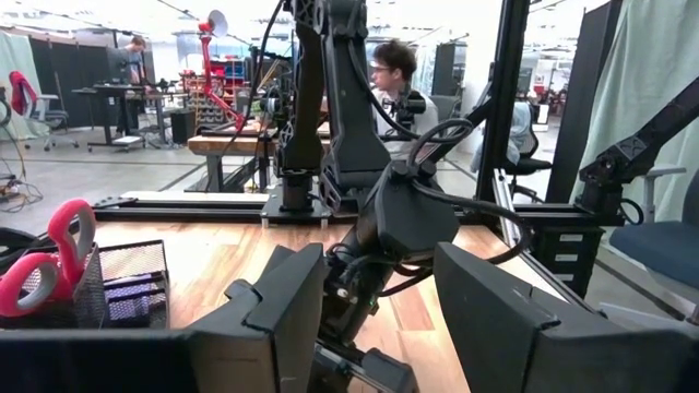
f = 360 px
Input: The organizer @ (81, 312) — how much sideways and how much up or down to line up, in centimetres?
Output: Left 21.4 cm / down 11.4 cm
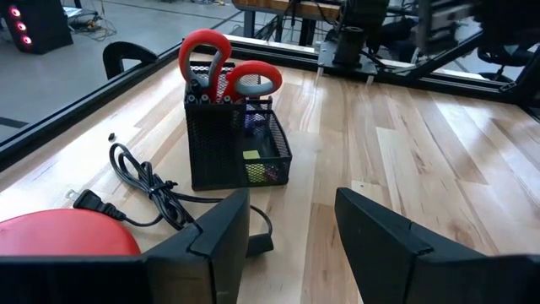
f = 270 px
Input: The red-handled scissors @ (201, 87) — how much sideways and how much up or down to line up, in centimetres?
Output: Left 6.9 cm / up 3.0 cm
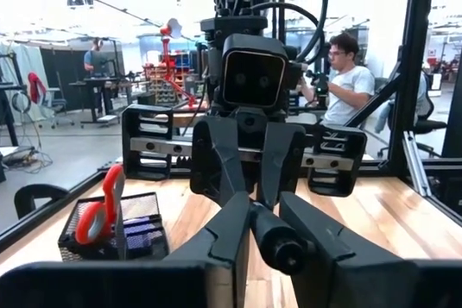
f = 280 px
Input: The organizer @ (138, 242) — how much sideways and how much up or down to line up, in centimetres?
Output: Left 16.4 cm / down 20.2 cm
